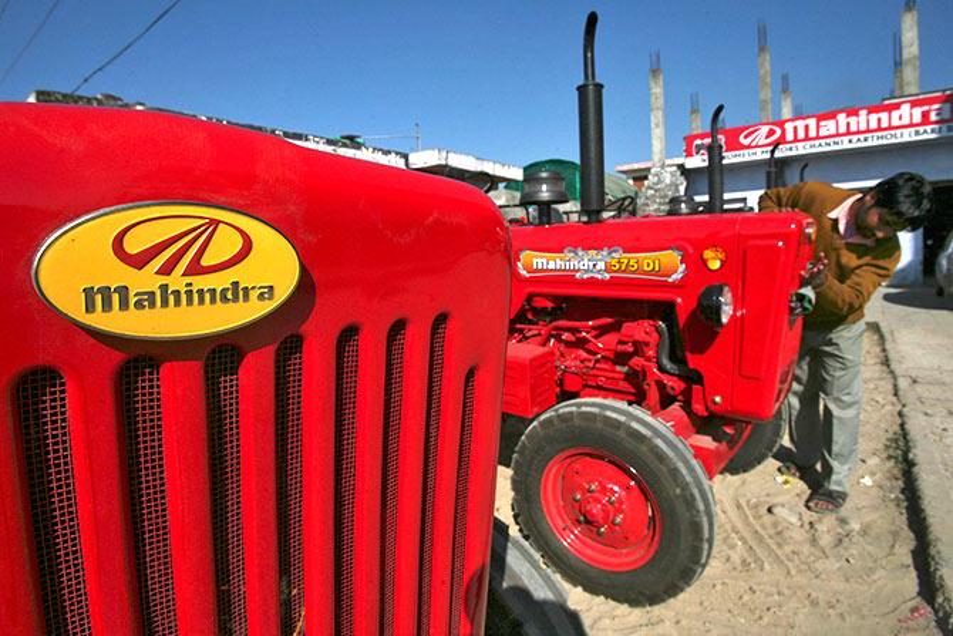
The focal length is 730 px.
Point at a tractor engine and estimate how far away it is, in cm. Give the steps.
Pixel: (605, 350)
Edges: (518, 316), (690, 384)
Apparent span = sqrt((690 - 518)^2 + (384 - 316)^2) = 185 px
Physical span ≈ 73.9 cm
Distance from the camera = focal length * physical span / apparent span = 730 * 73.9 / 185 = 291.6 cm
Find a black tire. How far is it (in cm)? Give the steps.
Pixel: (650, 477)
Edges: (539, 416), (696, 578)
Apparent span = sqrt((696 - 539)^2 + (578 - 416)^2) = 226 px
Physical span ≈ 76.5 cm
Distance from the camera = focal length * physical span / apparent span = 730 * 76.5 / 226 = 247.1 cm
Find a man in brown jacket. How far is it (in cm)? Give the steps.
Pixel: (841, 318)
Edges: (812, 511), (858, 192)
Apparent span = sqrt((858 - 812)^2 + (511 - 192)^2) = 322 px
Physical span ≈ 136.1 cm
Distance from the camera = focal length * physical span / apparent span = 730 * 136.1 / 322 = 308.5 cm
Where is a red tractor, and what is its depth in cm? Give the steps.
Pixel: (645, 372)
Edges: (593, 13), (615, 598)
Apparent span = sqrt((615 - 593)^2 + (598 - 13)^2) = 585 px
Physical span ≈ 211.2 cm
Distance from the camera = focal length * physical span / apparent span = 730 * 211.2 / 585 = 263.5 cm
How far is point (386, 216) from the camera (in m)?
1.264
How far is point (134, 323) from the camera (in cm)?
105.8
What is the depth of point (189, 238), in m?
1.079
